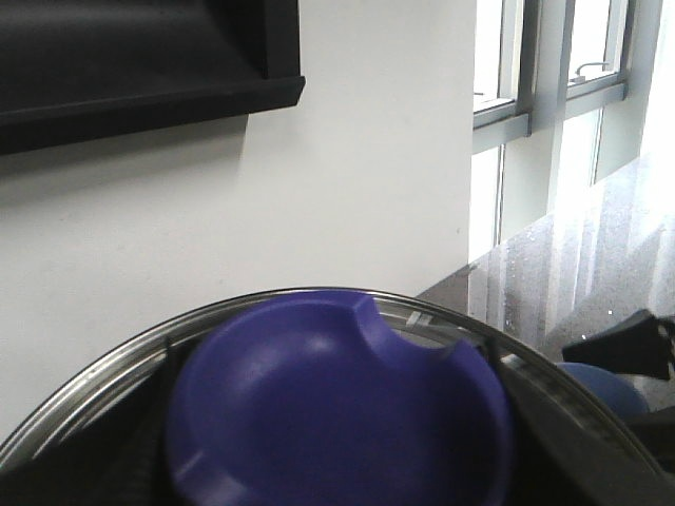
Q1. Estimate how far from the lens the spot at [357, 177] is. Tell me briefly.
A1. Around 56.6 cm.

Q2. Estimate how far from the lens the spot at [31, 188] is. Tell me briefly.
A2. Around 34.5 cm.

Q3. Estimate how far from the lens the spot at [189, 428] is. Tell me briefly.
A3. Around 7.7 cm.

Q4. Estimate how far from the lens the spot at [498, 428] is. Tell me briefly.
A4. Around 7.9 cm.

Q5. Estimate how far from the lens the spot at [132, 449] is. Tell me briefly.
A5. Around 6.9 cm.

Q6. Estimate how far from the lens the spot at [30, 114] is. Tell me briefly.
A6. Around 27.6 cm.

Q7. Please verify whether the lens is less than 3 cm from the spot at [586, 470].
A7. no

